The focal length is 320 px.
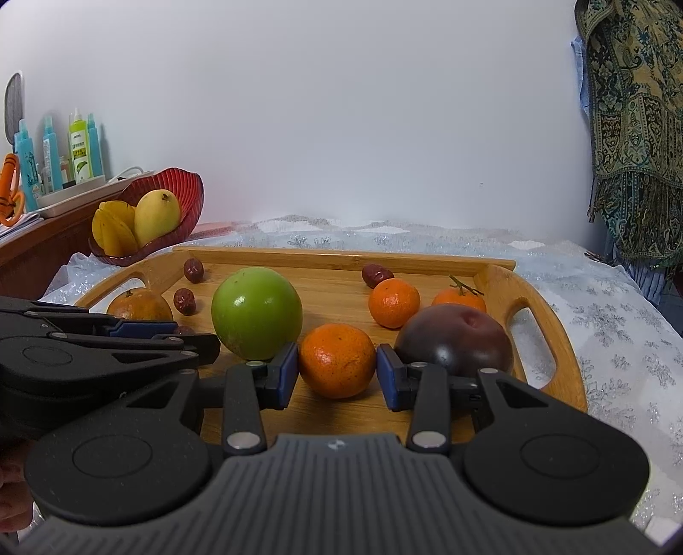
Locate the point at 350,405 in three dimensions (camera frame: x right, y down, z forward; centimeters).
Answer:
(0.6, 7.2, 16.1)

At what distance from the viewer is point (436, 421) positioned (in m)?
0.065

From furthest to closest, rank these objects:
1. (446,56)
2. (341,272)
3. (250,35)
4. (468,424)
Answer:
(250,35) → (446,56) → (341,272) → (468,424)

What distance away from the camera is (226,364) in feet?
0.636

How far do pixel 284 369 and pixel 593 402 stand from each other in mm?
191

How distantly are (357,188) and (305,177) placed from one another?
10.3 centimetres

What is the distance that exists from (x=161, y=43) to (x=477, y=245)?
773 millimetres

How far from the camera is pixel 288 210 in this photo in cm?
62.4

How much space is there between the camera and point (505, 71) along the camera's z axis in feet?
1.382

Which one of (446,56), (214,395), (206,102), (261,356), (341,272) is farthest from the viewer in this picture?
(206,102)

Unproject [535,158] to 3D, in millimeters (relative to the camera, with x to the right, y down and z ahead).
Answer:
(359, -209, 476)

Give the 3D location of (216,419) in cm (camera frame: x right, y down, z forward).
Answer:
(-6.2, 7.4, 14.1)

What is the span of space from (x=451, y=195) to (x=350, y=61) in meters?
0.307

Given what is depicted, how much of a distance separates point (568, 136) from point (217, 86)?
27.36 inches

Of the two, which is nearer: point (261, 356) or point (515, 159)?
point (261, 356)

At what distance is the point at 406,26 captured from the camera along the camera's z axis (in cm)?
42.5

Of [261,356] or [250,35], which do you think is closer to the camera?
[261,356]

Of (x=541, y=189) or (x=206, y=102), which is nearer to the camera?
(x=541, y=189)

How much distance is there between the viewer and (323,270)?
311 mm

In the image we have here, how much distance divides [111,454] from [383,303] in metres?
0.188

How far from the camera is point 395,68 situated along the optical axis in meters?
0.467

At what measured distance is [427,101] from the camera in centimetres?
48.3

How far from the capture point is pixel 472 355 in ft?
0.437
